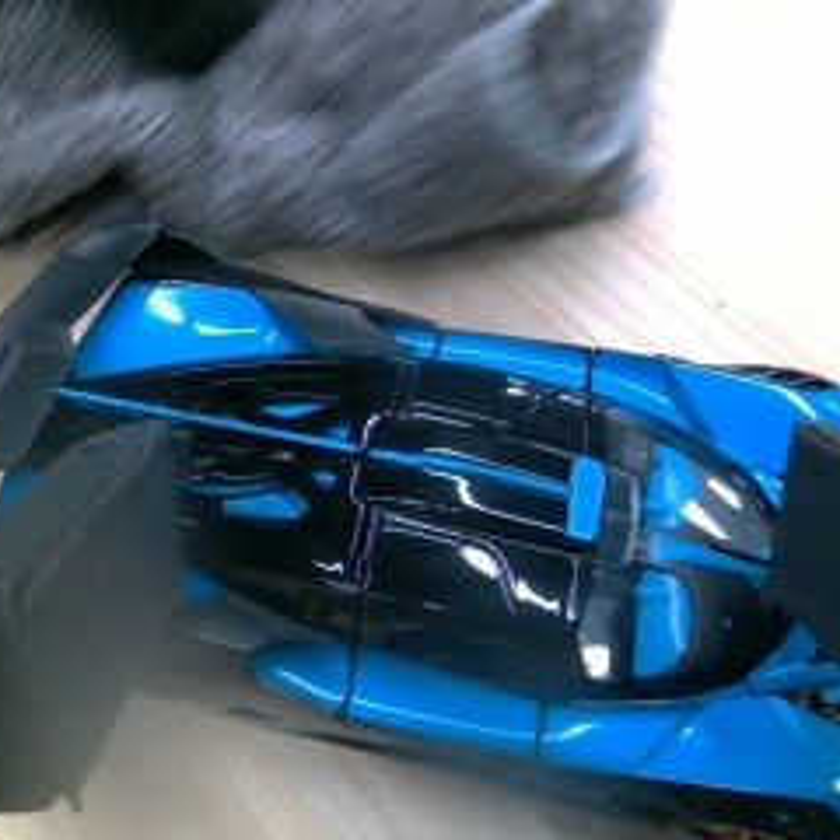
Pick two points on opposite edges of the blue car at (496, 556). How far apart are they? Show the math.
Physical size ≈ 6.1 cm
Edges: (451, 762), (544, 342)
Size in the image = sqrt((544 - 451)^2 + (762 - 342)^2) = 430 px
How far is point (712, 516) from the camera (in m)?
0.096
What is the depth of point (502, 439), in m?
0.102
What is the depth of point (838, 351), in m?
0.148
